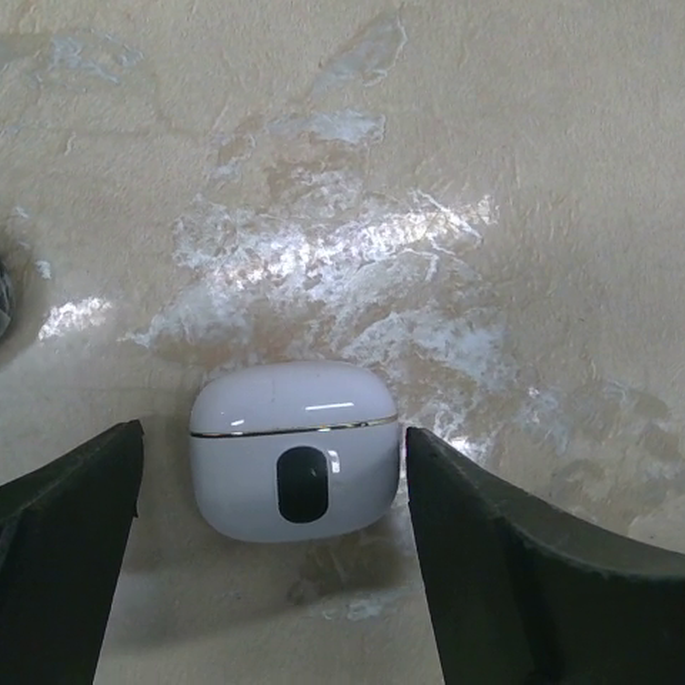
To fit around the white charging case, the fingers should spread 2.0 in.
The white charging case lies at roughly 5.2 in from the camera.
